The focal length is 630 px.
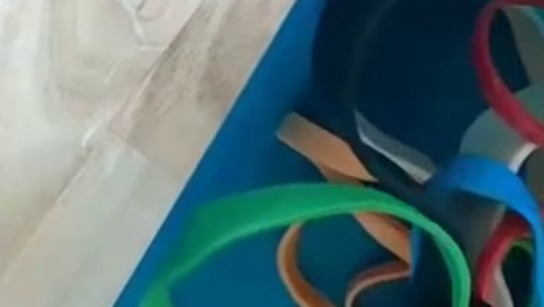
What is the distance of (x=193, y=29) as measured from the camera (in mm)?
137

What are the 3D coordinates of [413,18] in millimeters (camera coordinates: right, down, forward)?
(30, -28, 130)

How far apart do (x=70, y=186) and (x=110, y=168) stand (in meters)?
0.010

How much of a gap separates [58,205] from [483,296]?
9.8 centimetres

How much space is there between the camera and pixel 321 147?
132 mm

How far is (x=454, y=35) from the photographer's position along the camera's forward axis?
0.130m

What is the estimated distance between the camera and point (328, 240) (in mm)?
148

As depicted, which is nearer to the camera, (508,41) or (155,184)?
(508,41)

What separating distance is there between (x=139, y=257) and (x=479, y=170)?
0.088 metres

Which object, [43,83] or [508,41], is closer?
[508,41]

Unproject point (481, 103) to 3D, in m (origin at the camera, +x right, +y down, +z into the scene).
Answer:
(0.046, -0.011, 0.134)

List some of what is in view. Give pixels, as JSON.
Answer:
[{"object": "green rubber band", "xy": [191, 234]}]

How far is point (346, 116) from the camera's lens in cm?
13.1

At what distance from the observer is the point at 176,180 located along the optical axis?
5.84 inches

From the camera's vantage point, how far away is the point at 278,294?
0.511ft

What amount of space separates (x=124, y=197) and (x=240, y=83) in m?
0.038

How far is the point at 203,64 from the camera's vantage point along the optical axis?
5.49 inches

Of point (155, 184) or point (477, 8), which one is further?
point (155, 184)
